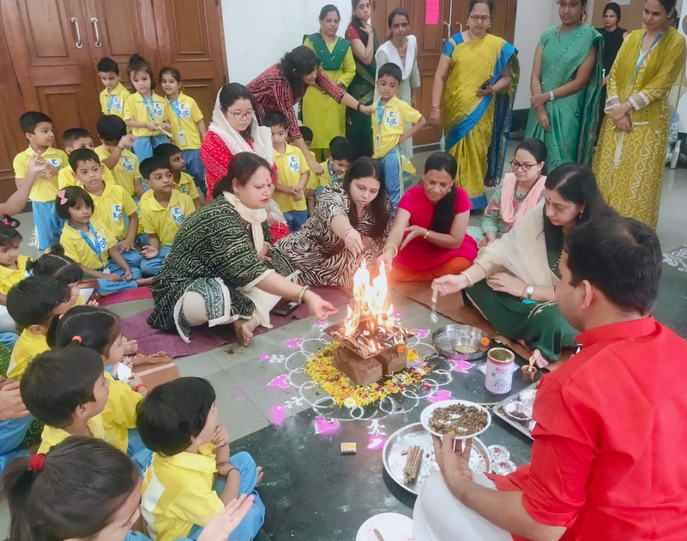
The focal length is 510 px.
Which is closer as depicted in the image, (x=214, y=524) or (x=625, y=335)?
(x=625, y=335)

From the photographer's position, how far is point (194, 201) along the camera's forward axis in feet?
16.9

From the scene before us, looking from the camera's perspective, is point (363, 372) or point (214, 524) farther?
point (363, 372)

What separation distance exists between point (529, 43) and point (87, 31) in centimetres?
770

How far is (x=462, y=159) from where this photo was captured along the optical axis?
5523 millimetres

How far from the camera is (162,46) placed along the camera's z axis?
19.9 feet

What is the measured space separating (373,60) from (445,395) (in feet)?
15.0

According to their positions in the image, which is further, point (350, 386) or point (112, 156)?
point (112, 156)

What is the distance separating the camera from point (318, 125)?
19.4 ft

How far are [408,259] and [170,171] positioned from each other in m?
2.18

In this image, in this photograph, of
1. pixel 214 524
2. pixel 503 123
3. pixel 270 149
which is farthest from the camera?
pixel 503 123

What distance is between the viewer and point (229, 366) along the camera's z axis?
3.06 meters

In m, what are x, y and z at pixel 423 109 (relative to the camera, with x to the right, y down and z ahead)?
(1.38, -2.80, 8.87)

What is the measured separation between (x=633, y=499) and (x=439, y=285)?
5.90 ft

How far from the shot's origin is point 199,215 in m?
3.10

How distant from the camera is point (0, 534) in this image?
198 cm

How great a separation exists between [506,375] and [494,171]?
362 cm

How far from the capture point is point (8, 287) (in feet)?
10.2

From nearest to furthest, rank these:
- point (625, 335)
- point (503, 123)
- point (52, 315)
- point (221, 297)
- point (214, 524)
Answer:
point (625, 335) < point (214, 524) < point (52, 315) < point (221, 297) < point (503, 123)

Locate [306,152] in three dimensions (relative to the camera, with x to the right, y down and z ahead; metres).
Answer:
(-0.37, -1.20, 5.22)

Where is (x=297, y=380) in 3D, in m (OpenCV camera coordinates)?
(-0.26, 0.62, 2.87)

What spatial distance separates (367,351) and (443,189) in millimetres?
1534

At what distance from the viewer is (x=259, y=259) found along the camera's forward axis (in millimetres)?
3086
